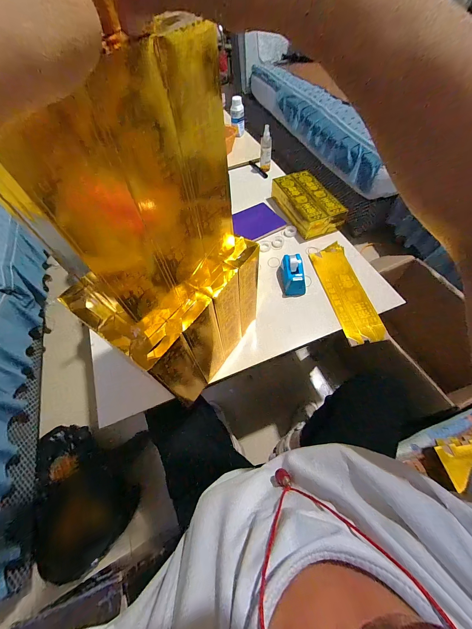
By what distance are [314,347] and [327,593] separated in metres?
0.99

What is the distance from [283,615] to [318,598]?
0.02 m

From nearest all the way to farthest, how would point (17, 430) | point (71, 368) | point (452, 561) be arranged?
point (452, 561)
point (17, 430)
point (71, 368)

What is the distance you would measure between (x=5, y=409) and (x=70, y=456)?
0.938ft

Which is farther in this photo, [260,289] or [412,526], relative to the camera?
[260,289]

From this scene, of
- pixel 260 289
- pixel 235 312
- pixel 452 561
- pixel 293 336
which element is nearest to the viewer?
pixel 452 561

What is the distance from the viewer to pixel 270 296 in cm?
68.1

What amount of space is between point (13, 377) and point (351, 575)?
115.9 cm

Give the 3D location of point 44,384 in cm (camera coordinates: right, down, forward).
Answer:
(-92.7, 34.0, 118.9)

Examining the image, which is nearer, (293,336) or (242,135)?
(293,336)

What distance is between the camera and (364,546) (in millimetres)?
151

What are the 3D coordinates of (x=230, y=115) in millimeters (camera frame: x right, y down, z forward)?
(-26, -894, 1100)

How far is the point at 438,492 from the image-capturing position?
0.571 ft

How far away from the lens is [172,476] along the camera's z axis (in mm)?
567

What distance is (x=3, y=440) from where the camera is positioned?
0.78m

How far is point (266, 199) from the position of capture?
2.925ft

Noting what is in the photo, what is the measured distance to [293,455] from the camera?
0.31m

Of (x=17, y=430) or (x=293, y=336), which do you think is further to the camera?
(x=17, y=430)

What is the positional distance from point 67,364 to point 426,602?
1.50 metres

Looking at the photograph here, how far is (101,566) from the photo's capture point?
0.77 meters

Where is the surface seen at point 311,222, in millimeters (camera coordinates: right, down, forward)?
(226, -276, 736)

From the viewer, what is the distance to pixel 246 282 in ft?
1.49

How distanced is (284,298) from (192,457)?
461mm
